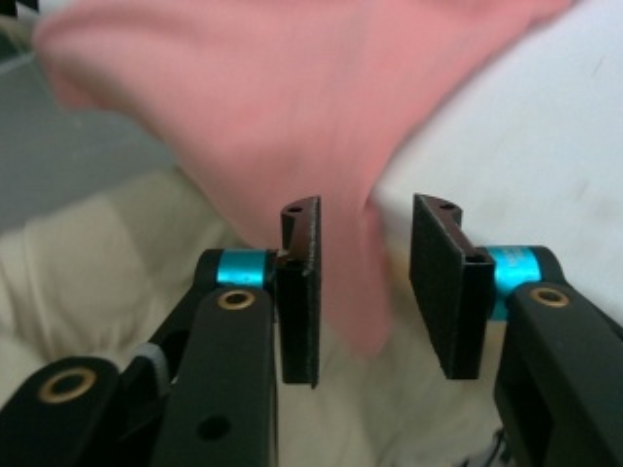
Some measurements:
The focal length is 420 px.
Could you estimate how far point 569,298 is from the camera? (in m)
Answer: About 0.070 m.
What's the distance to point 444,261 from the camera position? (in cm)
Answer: About 8.8 cm.
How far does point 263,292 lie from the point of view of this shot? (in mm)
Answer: About 72 mm.
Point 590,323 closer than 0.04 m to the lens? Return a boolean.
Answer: False
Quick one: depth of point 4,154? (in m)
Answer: About 1.345 m.
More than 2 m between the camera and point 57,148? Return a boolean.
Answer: False
